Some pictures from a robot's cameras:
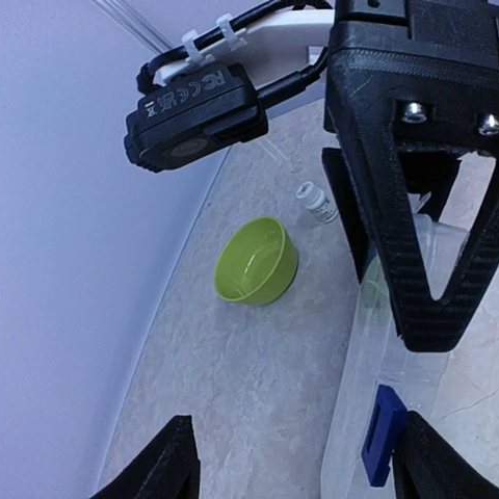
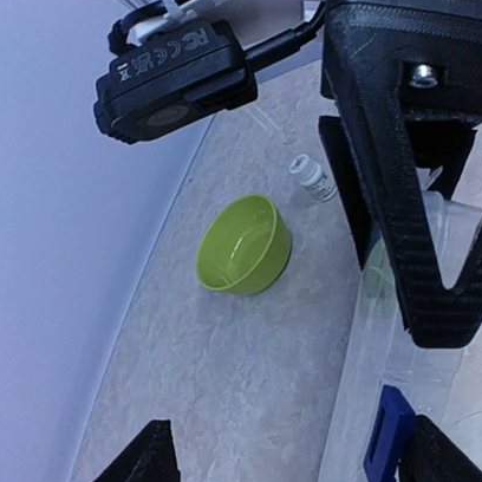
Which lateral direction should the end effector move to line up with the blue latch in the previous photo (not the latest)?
right

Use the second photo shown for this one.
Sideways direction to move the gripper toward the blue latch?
right

